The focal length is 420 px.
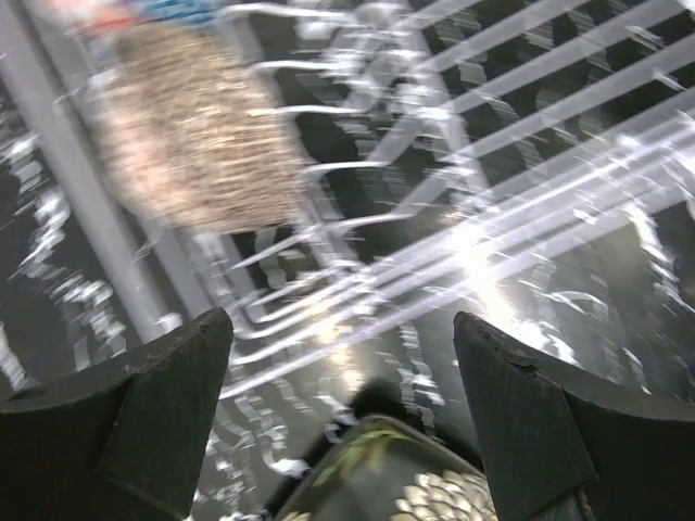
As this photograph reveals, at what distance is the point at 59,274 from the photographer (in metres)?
0.329

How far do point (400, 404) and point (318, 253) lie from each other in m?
0.131

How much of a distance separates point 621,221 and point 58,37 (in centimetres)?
42.7

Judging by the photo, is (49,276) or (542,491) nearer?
(542,491)

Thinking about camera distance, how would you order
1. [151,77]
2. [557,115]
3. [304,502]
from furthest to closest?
[304,502], [557,115], [151,77]

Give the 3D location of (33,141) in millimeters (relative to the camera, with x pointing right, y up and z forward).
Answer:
(-240, 93, 317)

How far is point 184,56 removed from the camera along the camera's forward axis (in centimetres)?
23.0

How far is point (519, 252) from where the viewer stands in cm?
30.2

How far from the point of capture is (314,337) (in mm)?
321

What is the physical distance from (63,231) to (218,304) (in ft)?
0.440

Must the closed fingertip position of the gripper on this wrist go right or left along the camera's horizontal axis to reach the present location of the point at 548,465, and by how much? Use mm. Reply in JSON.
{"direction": "right", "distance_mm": 40}

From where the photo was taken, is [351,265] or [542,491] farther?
[351,265]

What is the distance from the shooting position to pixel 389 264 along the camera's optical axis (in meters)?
0.310

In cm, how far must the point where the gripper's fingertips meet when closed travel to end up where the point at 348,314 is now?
16.8

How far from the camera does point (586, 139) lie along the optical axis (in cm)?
28.9

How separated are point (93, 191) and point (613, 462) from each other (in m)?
0.357

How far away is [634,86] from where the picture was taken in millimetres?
283

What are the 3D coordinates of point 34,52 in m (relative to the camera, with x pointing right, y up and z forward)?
(-0.232, 0.156, 0.309)

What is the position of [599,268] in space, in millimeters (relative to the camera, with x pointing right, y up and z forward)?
(179, -3, 300)

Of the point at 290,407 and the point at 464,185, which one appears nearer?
the point at 464,185

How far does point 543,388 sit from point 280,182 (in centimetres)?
20.5

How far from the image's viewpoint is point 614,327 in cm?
30.4

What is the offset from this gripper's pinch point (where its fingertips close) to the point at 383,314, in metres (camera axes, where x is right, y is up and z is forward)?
(0.028, -0.018, 0.166)

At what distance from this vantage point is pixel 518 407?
94mm

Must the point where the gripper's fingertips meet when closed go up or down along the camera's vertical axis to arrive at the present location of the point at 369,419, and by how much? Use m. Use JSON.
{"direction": "down", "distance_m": 0.089}

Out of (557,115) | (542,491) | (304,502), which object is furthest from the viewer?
(304,502)

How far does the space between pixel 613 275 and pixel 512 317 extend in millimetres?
77
